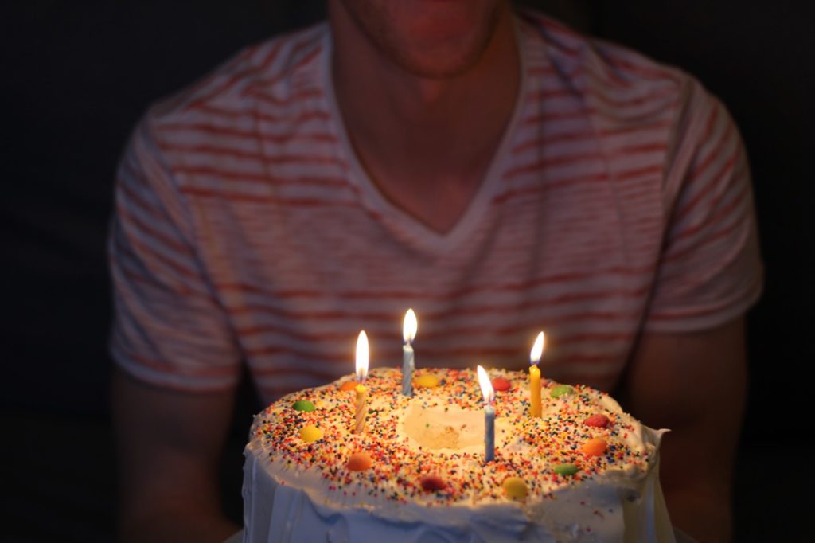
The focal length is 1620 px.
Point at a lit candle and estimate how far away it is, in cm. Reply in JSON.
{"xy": [361, 384], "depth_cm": 89.9}
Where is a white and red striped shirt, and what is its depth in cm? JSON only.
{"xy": [354, 259], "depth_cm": 122.4}
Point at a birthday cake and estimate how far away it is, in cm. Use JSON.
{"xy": [451, 463], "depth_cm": 85.6}
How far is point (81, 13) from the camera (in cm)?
146.6
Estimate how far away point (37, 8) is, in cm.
146.6
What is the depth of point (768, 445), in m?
1.448
